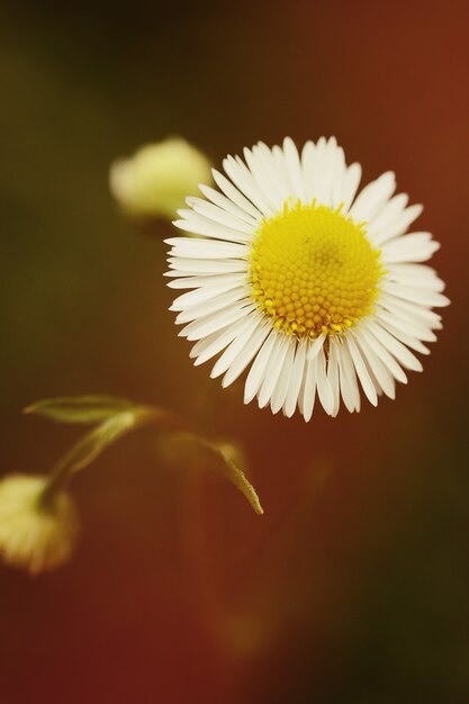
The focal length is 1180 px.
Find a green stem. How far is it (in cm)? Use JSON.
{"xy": [101, 443], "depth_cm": 7.3}
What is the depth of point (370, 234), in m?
0.075
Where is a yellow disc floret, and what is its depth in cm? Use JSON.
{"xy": [314, 270], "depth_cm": 7.1}
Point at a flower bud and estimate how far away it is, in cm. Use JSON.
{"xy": [159, 178], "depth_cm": 8.0}
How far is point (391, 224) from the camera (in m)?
0.076
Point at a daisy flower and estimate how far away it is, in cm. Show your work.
Position in the image: (304, 279)
Edges: (209, 187), (405, 382)
Apparent size = sqrt((405 - 209)^2 + (382 - 187)^2) = 276 px
Physical size: about 1.7 cm
Distance from the camera = focal length * physical size / apparent size = 1180 * 1.7 / 276 = 7.3 cm
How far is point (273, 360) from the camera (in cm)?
7.1
